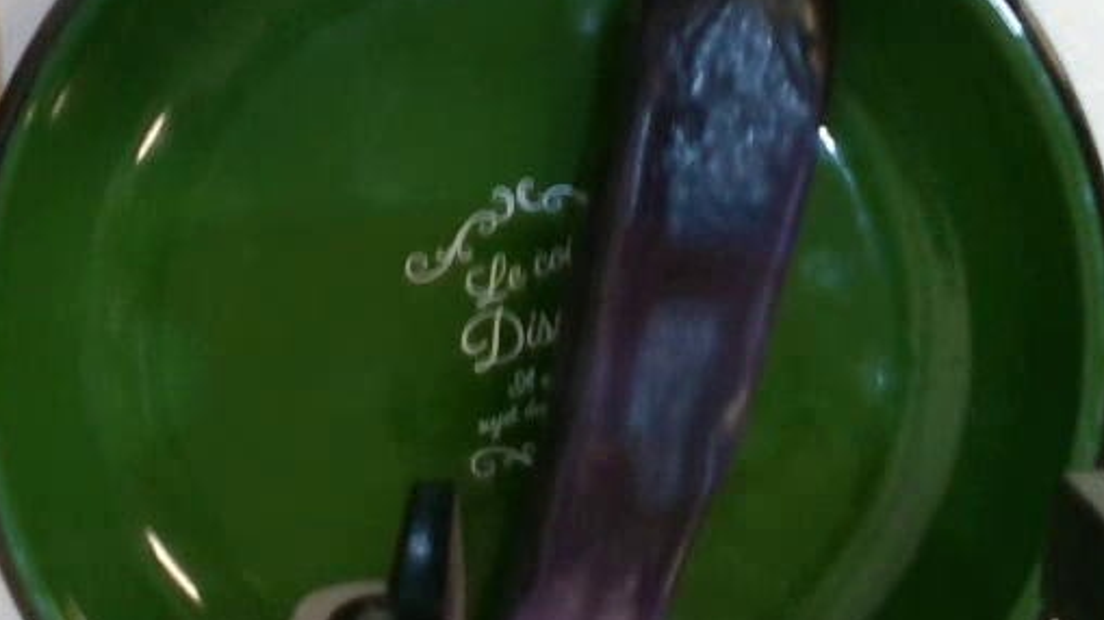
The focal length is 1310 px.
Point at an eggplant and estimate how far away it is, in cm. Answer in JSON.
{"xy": [686, 308], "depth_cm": 25.2}
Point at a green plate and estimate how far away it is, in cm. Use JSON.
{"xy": [244, 308], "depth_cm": 28.1}
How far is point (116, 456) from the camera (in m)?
0.278
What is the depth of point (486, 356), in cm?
28.2
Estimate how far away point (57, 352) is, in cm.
26.9
